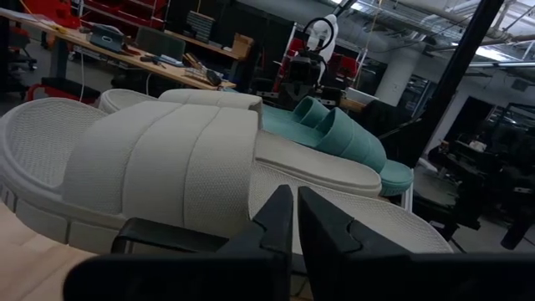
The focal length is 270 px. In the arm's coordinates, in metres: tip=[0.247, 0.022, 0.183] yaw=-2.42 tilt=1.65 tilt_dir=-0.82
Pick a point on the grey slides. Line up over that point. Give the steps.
Grey slides: at (168, 159)
Going straight down, the gripper lands at: (274, 245)
Error right in the image ≈ -0.053 m
Error up in the image ≈ 0.004 m
Image right, in the arm's axes = (cos(yaw), sin(yaw)) = (cos(-2.42), sin(-2.42)) = (-0.751, -0.661)
Image up, in the arm's axes = (-sin(yaw), cos(yaw)) = (0.661, -0.751)
Move = error right × image right + error up × image up = -0.053 × (-0.751, -0.661) + 0.004 × (0.661, -0.751) = (0.042, 0.032) m
Target = tip + move = (0.247, 0.022) + (0.042, 0.032) = (0.289, 0.054) m
Length of the move = √(0.042² + 0.032²) = 0.053 m
Lined up before moving (within 0.02 m)? 0.053 ≥ 0.02, so no
